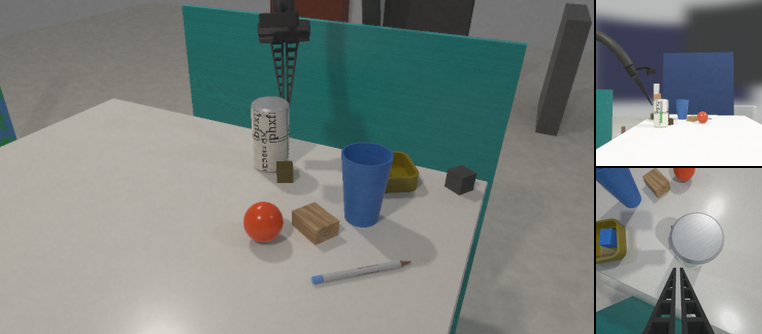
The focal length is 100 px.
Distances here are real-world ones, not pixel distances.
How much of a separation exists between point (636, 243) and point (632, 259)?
0.131 feet

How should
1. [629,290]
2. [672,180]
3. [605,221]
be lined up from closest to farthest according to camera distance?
1. [605,221]
2. [672,180]
3. [629,290]

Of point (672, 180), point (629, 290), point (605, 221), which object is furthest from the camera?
point (629, 290)

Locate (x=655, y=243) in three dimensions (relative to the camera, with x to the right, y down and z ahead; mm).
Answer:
(-57, -18, 250)

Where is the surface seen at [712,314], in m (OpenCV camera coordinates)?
(0.069, 0.131, 0.210)

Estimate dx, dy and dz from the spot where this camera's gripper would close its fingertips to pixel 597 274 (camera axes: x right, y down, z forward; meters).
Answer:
(-0.813, 0.207, 0.883)

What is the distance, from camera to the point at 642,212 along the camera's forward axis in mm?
270

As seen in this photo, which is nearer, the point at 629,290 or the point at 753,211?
the point at 753,211

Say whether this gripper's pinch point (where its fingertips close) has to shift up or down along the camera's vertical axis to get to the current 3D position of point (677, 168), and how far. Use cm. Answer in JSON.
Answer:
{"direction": "up", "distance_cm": 21.8}

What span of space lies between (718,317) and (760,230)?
215mm

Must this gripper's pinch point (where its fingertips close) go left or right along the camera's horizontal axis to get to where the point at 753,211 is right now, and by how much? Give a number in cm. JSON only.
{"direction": "right", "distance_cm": 18.3}

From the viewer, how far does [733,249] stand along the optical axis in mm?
235

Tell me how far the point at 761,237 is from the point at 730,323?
0.20m

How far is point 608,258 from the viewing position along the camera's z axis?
8.66 inches

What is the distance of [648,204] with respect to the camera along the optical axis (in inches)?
10.77

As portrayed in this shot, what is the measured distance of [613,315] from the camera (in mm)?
591

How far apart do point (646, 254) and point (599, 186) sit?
251 mm

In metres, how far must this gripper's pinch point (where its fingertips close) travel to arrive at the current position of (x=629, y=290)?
1.01

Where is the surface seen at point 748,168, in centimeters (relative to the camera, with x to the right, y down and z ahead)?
(18.7, -22.2, 27.8)

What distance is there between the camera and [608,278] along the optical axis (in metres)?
1.00

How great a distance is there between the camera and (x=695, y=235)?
0.393 feet

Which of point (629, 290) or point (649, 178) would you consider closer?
point (649, 178)

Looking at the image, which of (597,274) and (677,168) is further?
(597,274)

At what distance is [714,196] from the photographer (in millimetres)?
267

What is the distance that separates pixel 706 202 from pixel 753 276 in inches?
8.01

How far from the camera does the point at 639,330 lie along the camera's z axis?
56.0cm

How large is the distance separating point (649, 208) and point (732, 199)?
0.22m
